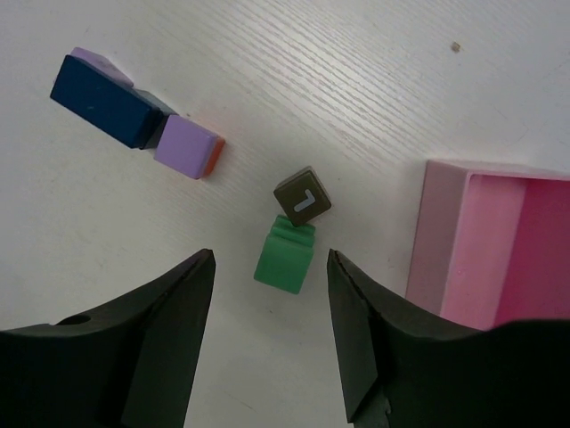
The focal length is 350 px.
Input: Would pulling the lilac block at column 95, row 60 to the right bring it closer to the centre of the photo? Format: JSON
Output: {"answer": "yes"}
Input: To nest the dark blue brick at column 111, row 106 onto the green block at column 283, row 263, which horizontal direction must the dark blue brick at column 111, row 106 move as the camera sees it: left or right? Format: JSON
Output: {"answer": "right"}
Input: Pushing the pink tray at column 492, row 256 from its right side in the image, would it travel toward the edge or the middle of the photo? Format: JSON
Output: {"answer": "the middle"}
Input: To touch the green block at column 283, row 263 and then the lilac block at column 95, row 60, should the gripper travel to the left or right? Format: JSON
Output: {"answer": "left"}
Input: Hit the dark blue brick at column 111, row 106 sideways toward the farthest side edge of the frame. Which way is that, right or left? Format: JSON
Output: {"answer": "right"}
